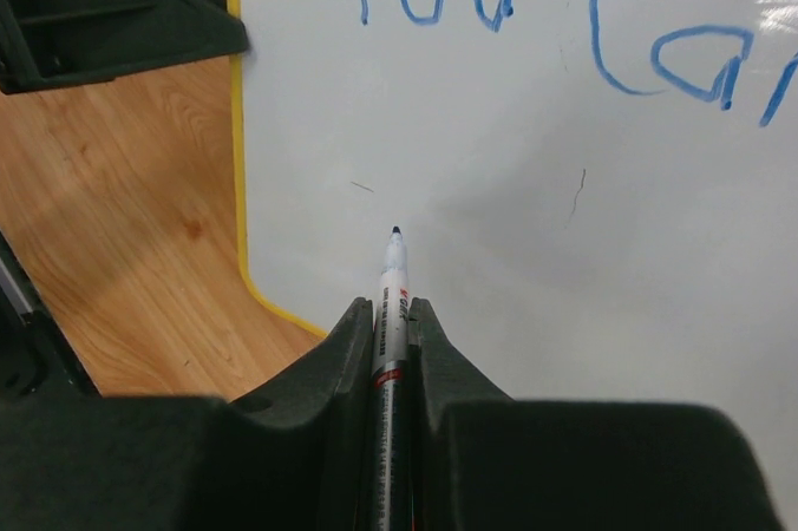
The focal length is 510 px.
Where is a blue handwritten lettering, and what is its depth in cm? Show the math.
Pixel: (723, 87)
Edges: (655, 41), (738, 70)
Apparent size = √((738 − 655)² + (70 − 41)²) = 88 px
Real size ≈ 2.5 cm
Distance = focal length × real size / apparent size = 510 × 2.5 / 88 = 14.5 cm
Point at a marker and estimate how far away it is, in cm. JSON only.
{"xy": [388, 489], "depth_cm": 8.6}
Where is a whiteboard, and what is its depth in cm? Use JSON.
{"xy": [626, 132], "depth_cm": 16.6}
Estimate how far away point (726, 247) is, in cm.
17.1
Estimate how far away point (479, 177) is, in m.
0.198
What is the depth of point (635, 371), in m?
0.212
